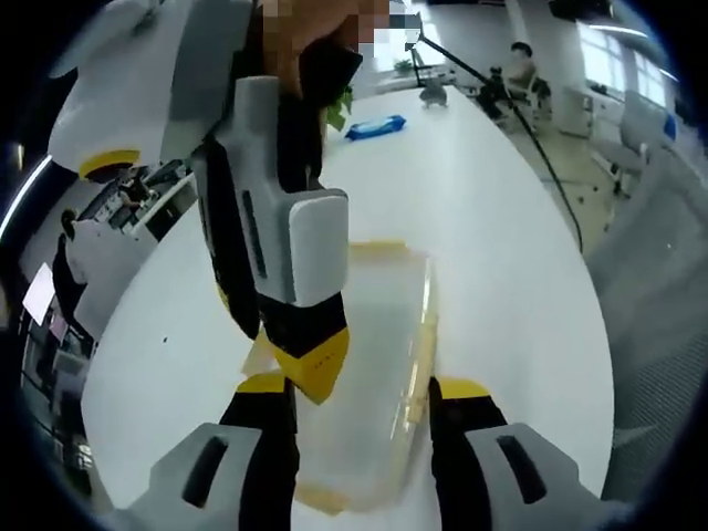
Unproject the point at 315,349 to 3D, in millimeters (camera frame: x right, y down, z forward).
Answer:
(-16, 29, 76)

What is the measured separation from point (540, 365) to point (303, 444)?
0.20m

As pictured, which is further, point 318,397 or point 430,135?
point 430,135

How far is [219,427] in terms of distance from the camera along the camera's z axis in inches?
1.96

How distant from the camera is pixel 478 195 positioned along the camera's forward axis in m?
0.30

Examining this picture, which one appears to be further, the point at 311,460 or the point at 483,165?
the point at 483,165

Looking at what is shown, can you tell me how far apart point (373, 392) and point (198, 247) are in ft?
1.71

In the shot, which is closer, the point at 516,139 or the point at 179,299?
the point at 179,299

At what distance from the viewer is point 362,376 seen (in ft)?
0.60

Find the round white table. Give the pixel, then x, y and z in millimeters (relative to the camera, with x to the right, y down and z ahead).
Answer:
(498, 243), at (154, -25, 232)

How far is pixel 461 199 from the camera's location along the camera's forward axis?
300 mm

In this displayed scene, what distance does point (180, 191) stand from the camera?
7.256ft

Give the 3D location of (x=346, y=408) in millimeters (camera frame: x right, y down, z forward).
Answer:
(-12, 116, 165)

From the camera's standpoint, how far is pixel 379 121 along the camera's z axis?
62.5 centimetres

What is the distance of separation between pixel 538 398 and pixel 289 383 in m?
0.18

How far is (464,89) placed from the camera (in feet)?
7.67

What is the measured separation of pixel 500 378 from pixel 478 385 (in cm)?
9.6

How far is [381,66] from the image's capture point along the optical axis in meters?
2.90
